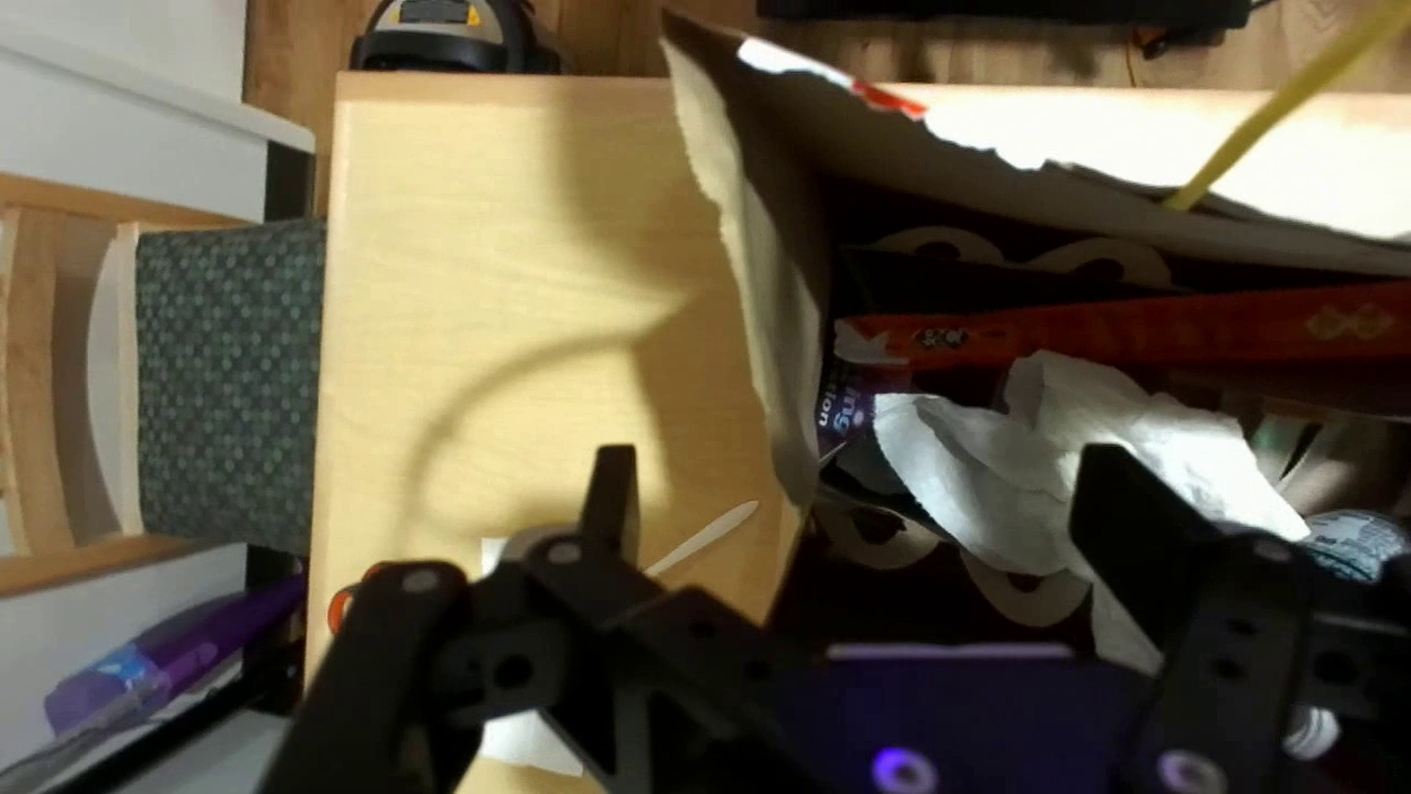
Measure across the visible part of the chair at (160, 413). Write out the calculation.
True span ≈ 47.0 cm
Edges: (160, 204), (160, 557)
Apparent span = 557 − 204 = 353 px
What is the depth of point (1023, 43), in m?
1.214
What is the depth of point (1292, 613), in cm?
9.6
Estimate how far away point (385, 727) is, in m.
0.083
